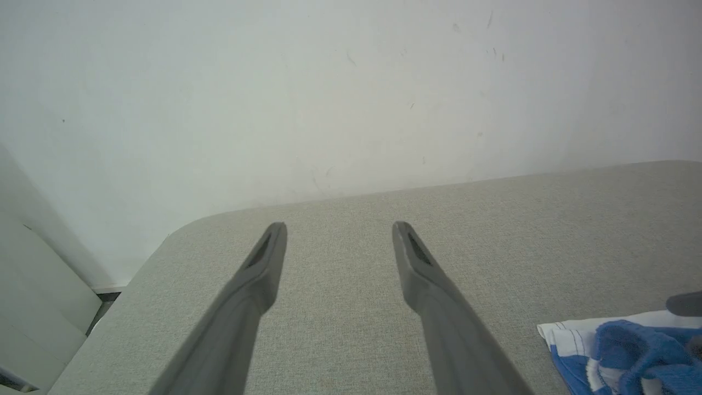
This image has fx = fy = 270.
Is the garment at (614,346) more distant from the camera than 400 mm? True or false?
false
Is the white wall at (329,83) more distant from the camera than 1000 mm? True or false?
false
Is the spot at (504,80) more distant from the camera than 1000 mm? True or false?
false
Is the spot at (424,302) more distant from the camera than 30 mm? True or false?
true
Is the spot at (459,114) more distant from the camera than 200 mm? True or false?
true
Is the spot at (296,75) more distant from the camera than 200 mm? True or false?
true
